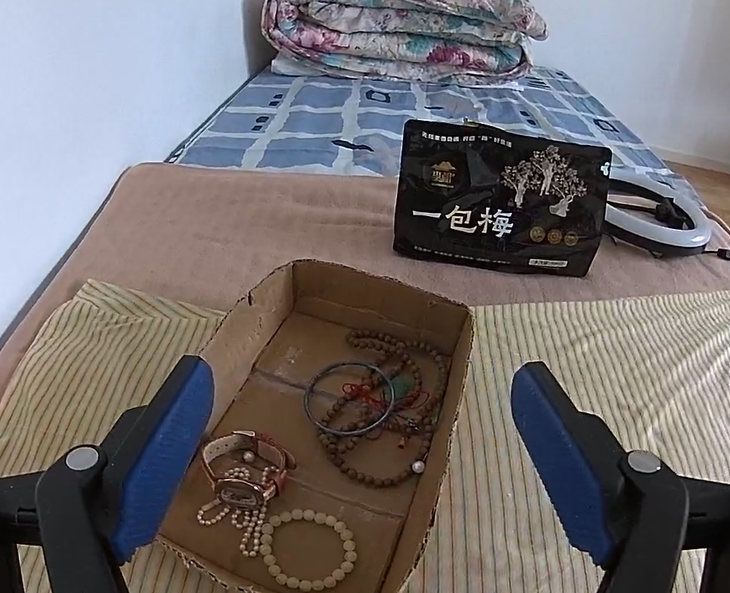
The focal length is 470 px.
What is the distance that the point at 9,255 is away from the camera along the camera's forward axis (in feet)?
1.281

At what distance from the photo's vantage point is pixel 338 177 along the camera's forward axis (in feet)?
2.135

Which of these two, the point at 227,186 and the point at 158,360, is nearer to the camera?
the point at 158,360

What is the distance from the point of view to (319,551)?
268mm

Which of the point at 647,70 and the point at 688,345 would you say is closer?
the point at 688,345

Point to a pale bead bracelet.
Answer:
(309, 537)

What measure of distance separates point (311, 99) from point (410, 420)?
0.838 m

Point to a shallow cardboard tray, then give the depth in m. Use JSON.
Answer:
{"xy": [428, 500], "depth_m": 0.265}

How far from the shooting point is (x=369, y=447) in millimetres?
335

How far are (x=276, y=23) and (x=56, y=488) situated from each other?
3.932 ft

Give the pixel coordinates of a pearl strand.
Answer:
(243,514)

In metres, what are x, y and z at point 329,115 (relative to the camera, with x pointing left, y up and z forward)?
(0.071, 0.367, 0.895)

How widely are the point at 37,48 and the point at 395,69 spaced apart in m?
0.936

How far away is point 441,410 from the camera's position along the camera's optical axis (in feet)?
1.164

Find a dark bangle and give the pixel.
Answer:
(349, 397)

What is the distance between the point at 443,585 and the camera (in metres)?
0.261

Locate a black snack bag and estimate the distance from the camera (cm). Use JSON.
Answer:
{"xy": [500, 201], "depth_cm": 48.6}

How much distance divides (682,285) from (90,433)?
66.7 centimetres

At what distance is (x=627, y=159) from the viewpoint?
2.791 feet

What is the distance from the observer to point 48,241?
0.459 metres

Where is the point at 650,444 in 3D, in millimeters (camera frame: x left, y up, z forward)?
(-245, -136, 336)

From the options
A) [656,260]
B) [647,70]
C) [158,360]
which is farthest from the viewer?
[647,70]

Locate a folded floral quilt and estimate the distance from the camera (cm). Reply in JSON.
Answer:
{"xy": [402, 20], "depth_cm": 103.3}
